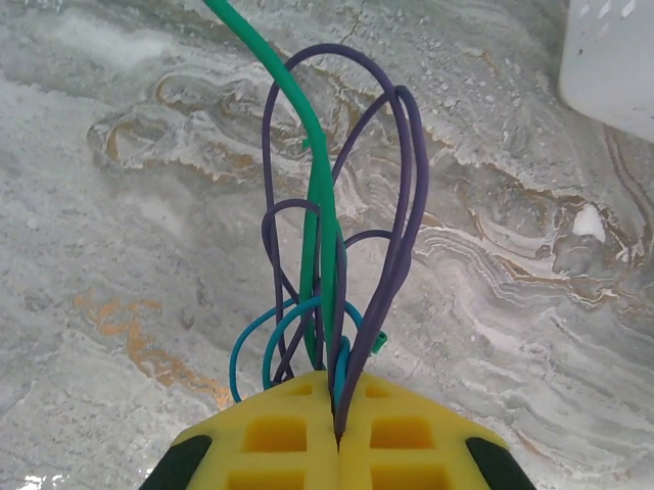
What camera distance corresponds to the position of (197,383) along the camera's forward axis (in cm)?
14.3

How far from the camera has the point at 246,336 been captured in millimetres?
147

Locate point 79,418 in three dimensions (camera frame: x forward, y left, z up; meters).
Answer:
(0.132, 0.084, -0.057)

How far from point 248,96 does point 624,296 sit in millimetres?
209

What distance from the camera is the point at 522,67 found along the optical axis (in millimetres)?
195

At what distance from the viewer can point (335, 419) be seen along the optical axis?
0.068 metres

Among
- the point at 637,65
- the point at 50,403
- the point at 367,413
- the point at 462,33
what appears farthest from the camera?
the point at 462,33

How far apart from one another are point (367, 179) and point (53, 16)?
12.6 cm

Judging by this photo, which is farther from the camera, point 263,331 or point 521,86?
point 521,86

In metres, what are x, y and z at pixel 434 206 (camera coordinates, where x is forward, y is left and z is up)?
(0.176, -0.045, 0.017)

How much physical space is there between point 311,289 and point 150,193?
7.6cm

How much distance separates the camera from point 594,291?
0.200m

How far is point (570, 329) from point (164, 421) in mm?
185

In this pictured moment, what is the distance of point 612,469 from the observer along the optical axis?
196 millimetres

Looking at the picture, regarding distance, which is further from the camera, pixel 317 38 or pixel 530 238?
pixel 530 238

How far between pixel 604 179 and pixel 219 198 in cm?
19.3

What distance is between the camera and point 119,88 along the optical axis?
142 mm

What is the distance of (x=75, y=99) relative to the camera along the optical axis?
137 millimetres

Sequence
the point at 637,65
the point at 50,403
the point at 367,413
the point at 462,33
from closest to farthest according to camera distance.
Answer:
the point at 367,413, the point at 50,403, the point at 637,65, the point at 462,33

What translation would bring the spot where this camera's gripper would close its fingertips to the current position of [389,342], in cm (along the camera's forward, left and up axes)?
(7.3, -2.3, -0.5)

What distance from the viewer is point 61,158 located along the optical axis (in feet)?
0.443

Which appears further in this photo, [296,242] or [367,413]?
[296,242]

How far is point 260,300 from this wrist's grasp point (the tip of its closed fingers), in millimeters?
67

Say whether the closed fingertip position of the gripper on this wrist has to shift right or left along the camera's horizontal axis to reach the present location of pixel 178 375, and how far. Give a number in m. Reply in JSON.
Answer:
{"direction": "left", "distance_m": 0.056}

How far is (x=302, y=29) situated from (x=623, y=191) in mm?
183

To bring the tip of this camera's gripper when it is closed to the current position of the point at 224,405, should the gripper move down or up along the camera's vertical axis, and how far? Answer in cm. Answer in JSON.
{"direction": "down", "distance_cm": 2.3}

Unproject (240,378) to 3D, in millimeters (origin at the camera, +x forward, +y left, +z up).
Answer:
(148, 34, -49)
